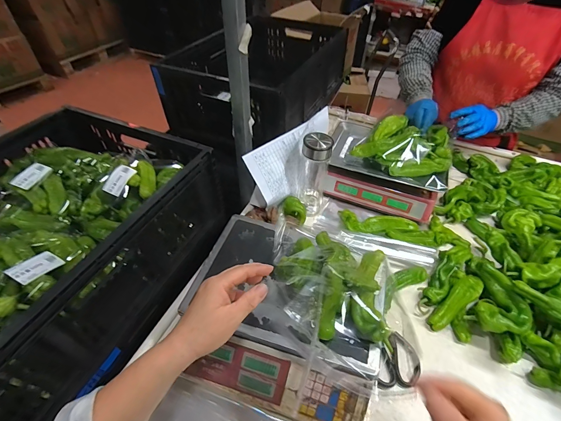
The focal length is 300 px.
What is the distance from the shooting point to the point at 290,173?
0.76m

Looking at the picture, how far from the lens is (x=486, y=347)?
57.1 centimetres

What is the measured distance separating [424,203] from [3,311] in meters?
0.86

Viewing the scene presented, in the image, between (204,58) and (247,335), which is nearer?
(247,335)

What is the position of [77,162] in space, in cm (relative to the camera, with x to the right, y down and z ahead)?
(-45.3, -10.6, 68.0)

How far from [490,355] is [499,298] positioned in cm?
11.1

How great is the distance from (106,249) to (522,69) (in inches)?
42.94

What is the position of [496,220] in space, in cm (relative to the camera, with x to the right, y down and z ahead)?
(61.1, 2.8, 81.2)

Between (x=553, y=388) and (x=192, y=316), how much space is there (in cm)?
66.6

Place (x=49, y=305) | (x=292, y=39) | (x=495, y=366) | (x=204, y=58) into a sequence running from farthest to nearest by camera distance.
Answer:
1. (x=292, y=39)
2. (x=204, y=58)
3. (x=495, y=366)
4. (x=49, y=305)

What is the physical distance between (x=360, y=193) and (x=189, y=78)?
599mm

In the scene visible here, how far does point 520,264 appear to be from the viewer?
0.60 metres

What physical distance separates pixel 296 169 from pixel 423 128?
0.37 m

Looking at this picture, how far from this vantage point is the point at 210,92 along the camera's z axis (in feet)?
3.09

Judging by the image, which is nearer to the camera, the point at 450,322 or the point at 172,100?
the point at 450,322

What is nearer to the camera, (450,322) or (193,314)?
(193,314)

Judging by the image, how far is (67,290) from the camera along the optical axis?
0.41m

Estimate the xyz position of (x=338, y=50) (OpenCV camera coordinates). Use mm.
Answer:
(207, -569, 1053)

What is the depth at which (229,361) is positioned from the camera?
503 mm

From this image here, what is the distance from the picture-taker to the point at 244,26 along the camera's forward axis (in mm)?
525

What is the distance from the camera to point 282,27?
1247 mm

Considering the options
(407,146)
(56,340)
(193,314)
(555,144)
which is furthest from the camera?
(555,144)

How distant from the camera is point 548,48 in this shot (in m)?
0.76
